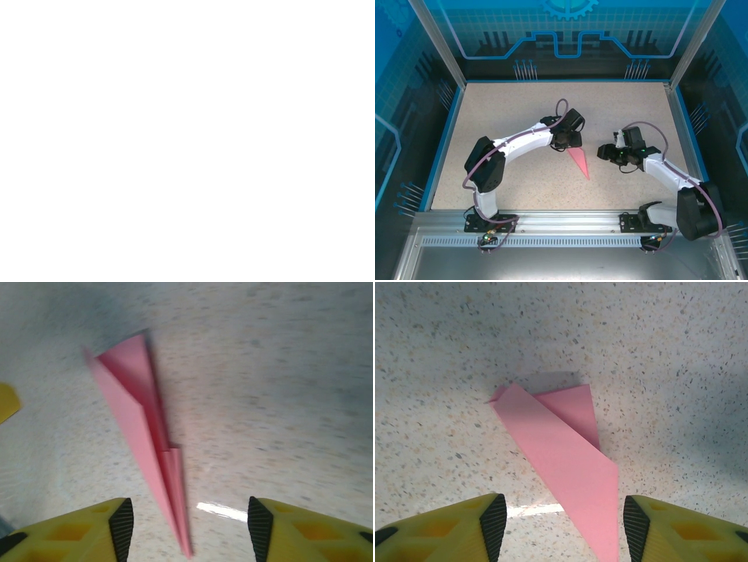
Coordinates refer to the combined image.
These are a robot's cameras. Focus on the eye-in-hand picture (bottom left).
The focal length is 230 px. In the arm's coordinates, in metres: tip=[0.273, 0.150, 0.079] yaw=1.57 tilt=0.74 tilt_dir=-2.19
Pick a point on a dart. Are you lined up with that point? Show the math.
Dart: pixel (142, 440)
Where the gripper would land if lowered vertically: (256, 470)
Gap right in the image ~ -0.097 m
Gap up in the image ~ 0.015 m
Image right, in the arm's axes = (cos(yaw), sin(yaw)) = (cos(1.57), sin(1.57)) = (0.001, 1.000)
Image up, in the arm's axes = (-sin(yaw), cos(yaw)) = (-1.000, 0.001)
Move = gap right * image right + gap up * image up = -0.097 * (0.001, 1.000) + 0.015 * (-1.000, 0.001) = (-0.015, -0.097) m
Target = tip + move = (0.273, 0.150) + (-0.015, -0.097) = (0.258, 0.053) m
Distance to move = sqrt((-0.015)**2 + (-0.097)**2) = 0.098 m
Lined up (within 0.02 m)? 0.098 >= 0.02, so no
